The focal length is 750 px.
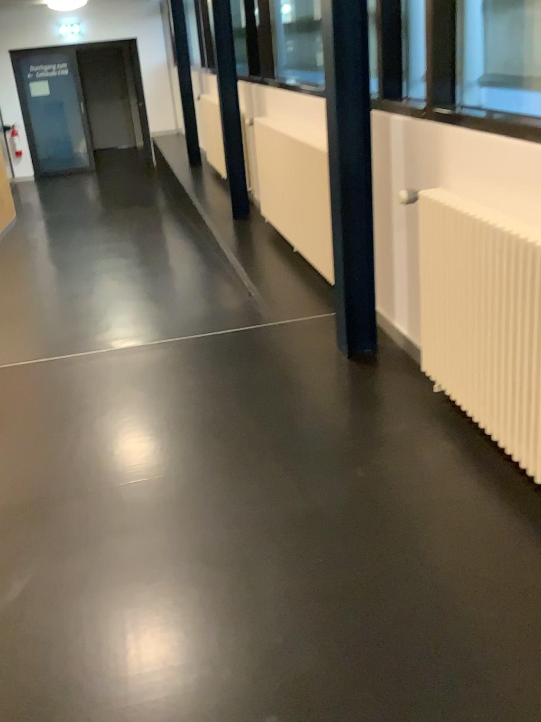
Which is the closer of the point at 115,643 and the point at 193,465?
the point at 115,643

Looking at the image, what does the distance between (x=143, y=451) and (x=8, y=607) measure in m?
0.86

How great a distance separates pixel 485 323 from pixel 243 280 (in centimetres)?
226

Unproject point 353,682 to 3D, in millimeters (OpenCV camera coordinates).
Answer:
(195, 752, 1796)

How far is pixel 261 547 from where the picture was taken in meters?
2.29

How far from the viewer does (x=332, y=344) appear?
3664 mm

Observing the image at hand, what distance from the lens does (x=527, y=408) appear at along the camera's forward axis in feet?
7.66

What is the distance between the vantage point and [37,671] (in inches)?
74.8

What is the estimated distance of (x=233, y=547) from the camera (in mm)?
2301

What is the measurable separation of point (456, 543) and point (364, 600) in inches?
14.1

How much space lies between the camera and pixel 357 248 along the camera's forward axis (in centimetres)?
340

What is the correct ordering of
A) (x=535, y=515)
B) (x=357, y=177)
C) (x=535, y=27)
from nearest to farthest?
(x=535, y=515) < (x=535, y=27) < (x=357, y=177)

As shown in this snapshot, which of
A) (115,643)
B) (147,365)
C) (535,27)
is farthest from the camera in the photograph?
(147,365)

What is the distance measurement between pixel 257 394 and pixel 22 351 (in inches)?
56.7

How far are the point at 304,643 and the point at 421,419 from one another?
120 centimetres

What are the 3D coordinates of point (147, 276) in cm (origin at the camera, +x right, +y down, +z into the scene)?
(-80, -55, 487)

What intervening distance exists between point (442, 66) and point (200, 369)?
5.45 ft

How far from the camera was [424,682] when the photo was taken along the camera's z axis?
69.9 inches

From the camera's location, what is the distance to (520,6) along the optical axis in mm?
2612

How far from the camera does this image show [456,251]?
2665 millimetres

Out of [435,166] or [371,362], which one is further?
[371,362]

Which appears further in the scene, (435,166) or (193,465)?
(435,166)

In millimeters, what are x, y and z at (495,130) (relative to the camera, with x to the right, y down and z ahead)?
(738, -753, 2452)
